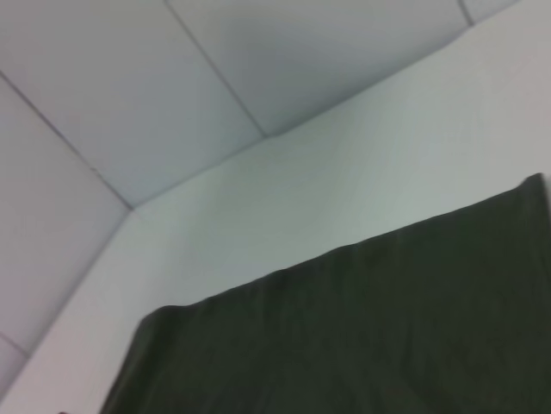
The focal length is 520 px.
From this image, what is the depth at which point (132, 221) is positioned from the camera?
3.595 ft

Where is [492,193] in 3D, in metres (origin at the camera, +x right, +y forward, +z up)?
(0.190, 0.472, 0.015)

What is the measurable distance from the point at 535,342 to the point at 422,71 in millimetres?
538

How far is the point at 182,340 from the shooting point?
0.591 meters

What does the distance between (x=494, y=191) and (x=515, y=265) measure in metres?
0.101

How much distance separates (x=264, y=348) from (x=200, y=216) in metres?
0.412

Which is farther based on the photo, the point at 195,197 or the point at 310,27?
the point at 195,197

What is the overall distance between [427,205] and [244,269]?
9.40 inches

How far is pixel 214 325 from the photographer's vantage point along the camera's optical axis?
0.578 m

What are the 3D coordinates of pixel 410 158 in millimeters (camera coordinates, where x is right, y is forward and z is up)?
(150, 606, 60)

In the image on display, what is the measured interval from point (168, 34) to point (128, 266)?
39.8cm

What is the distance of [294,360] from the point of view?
0.458 m

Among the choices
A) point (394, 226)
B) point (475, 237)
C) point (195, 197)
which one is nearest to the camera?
point (475, 237)

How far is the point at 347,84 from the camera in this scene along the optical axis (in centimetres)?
87.0

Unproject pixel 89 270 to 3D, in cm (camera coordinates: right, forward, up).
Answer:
(-37.1, 102.1, -11.8)

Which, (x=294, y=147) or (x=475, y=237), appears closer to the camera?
(x=475, y=237)

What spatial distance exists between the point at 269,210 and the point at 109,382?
29.8 cm

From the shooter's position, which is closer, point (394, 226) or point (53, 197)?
point (394, 226)

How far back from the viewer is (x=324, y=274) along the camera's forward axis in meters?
0.529

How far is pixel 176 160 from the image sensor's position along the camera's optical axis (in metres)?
1.052

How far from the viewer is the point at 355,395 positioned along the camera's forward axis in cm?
38.8

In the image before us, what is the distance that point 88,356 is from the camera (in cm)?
73.0

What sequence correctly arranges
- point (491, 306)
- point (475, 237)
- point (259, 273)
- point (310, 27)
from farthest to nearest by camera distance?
point (310, 27) → point (259, 273) → point (475, 237) → point (491, 306)
